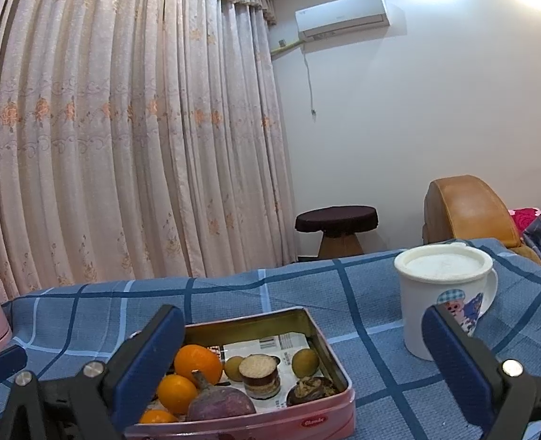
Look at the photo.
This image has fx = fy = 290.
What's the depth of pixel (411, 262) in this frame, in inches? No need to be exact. 10 inches
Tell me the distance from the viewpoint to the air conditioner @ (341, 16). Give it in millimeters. 1984 millimeters
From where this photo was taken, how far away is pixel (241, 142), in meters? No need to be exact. 2.10 meters
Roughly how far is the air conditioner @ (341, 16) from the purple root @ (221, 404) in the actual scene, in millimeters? 2679 millimeters
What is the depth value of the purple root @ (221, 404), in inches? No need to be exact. 7 inches
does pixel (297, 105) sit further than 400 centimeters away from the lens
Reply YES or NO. NO
